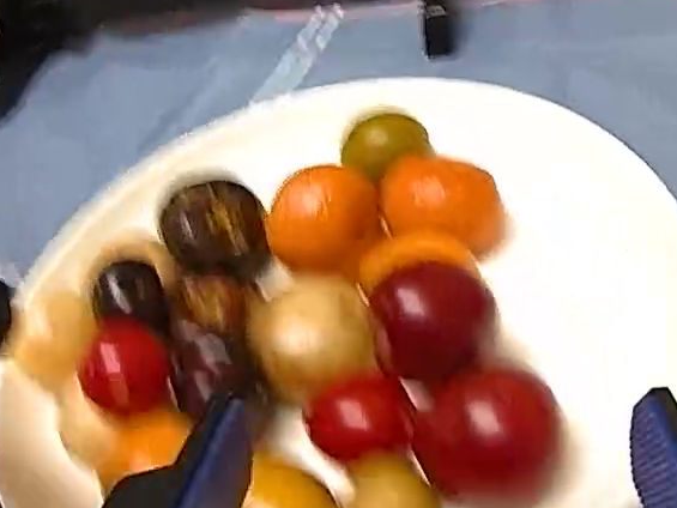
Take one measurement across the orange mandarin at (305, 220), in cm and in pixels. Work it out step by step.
Real size ≈ 4.2 cm
Opposite edges: (266, 220), (380, 220)
Size in pixels = 380 - 266 = 114 px
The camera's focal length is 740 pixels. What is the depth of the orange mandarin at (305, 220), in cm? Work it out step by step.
Distance = focal length × real size / size in pixels = 740 × 4.2 / 114 = 27.3 cm
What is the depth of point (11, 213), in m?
0.360
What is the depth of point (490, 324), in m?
0.209
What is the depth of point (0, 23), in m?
0.481
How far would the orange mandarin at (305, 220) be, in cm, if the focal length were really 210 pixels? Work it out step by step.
Distance = focal length × real size / size in pixels = 210 × 4.2 / 114 = 7.7 cm
